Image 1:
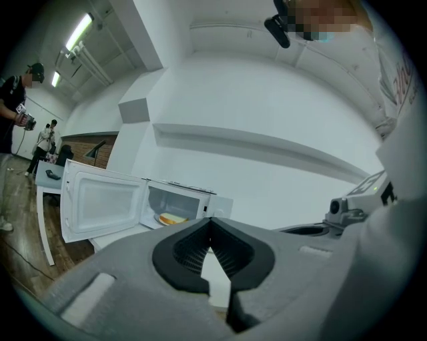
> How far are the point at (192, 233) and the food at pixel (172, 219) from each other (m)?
about 0.476m
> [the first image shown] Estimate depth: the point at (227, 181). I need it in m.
about 0.786m
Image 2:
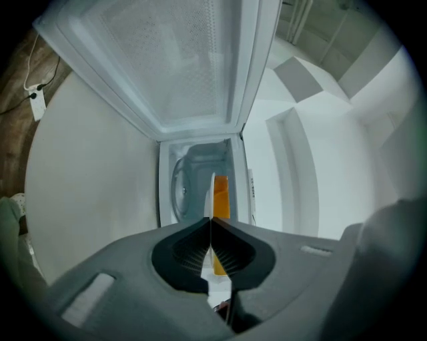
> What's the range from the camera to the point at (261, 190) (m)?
about 0.573m
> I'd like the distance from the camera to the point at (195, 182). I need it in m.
about 0.515m
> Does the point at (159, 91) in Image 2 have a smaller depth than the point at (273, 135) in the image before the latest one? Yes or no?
yes
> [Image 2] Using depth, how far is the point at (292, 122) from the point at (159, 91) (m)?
about 0.782m
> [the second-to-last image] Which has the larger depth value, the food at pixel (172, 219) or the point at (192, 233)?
the food at pixel (172, 219)
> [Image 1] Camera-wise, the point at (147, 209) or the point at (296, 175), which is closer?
the point at (147, 209)
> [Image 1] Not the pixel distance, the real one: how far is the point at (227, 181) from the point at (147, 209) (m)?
about 0.588m
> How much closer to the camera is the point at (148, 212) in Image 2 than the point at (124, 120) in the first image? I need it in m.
0.569m
